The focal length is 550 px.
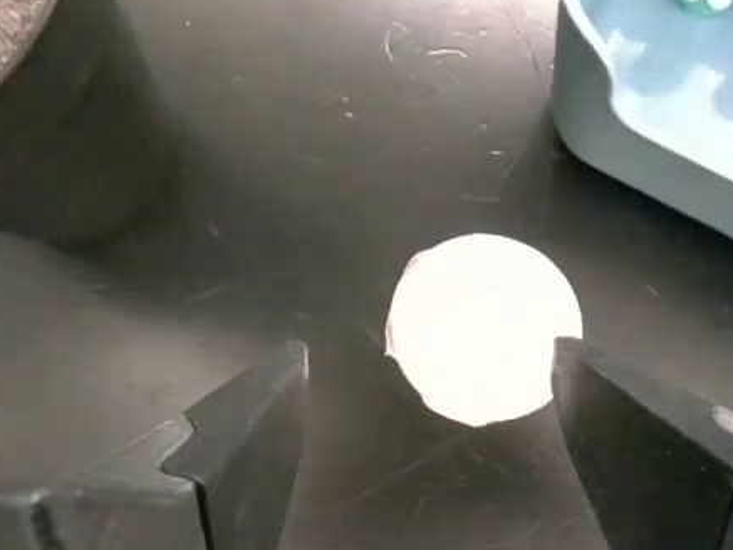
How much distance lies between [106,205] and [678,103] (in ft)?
0.693

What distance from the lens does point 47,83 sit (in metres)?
0.134

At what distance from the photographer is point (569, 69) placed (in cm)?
15.6

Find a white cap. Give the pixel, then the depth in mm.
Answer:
(482, 327), 129 mm

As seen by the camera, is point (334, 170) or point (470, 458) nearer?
point (470, 458)

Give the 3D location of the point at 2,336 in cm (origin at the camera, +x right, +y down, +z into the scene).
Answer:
(-14.8, 2.5, 22.8)

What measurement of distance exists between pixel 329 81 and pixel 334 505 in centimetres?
17.0

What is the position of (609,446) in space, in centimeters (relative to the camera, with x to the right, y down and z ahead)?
(3.8, 2.7, 8.3)

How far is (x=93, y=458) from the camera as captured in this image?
20.7 centimetres

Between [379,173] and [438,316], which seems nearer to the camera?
[438,316]

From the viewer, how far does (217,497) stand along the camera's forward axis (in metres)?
0.062

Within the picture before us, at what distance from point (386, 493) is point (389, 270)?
0.080 m

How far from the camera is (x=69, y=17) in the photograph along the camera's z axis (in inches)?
5.31

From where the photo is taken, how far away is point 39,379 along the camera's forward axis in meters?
0.220

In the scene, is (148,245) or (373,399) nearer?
(373,399)

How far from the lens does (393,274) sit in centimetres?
20.8

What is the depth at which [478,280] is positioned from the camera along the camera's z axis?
131 millimetres
